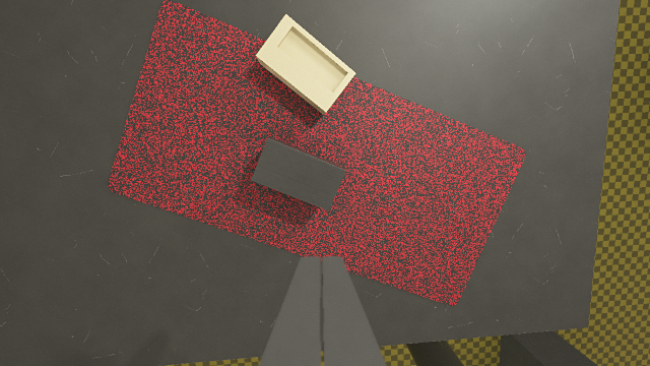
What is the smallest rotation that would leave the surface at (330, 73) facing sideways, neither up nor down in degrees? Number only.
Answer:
90
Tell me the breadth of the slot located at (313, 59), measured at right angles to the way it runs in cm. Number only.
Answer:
3.3
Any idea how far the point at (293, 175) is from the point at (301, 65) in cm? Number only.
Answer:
15.0
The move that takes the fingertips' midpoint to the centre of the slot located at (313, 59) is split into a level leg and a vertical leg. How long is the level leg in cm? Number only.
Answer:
14.3
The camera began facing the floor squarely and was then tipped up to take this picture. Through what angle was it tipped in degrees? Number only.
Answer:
10
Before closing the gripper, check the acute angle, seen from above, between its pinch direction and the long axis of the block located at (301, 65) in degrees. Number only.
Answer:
38
